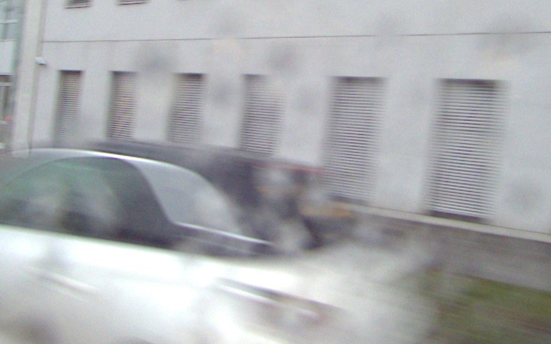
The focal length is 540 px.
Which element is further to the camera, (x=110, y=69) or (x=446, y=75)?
(x=110, y=69)

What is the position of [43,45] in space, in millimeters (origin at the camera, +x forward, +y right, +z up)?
(19619, -8339, 4393)

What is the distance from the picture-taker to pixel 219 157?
592 inches

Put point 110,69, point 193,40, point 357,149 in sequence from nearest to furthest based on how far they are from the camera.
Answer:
point 357,149 < point 193,40 < point 110,69

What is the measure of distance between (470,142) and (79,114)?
43.0 ft

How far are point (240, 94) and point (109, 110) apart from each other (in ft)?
17.6

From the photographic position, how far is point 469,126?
38.0ft

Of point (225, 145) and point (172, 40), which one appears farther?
point (172, 40)

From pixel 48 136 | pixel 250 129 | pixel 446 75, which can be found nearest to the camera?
pixel 446 75

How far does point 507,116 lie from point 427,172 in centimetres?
200

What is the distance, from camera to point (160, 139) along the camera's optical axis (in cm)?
1629

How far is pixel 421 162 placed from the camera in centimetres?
1193

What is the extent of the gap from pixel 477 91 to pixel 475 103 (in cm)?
26

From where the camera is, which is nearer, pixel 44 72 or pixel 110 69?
pixel 110 69

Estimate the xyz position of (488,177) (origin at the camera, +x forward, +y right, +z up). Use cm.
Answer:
(1134, 455, -12)

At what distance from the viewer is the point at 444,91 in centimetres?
1193

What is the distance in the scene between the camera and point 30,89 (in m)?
19.9

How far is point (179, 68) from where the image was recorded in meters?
16.0

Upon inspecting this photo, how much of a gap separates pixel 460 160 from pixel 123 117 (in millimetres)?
10716

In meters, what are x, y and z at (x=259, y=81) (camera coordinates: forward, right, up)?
(14.62, -0.42, 2.35)

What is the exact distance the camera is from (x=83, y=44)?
726 inches

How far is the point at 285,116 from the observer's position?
45.7 ft

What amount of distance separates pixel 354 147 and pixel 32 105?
12.8 meters
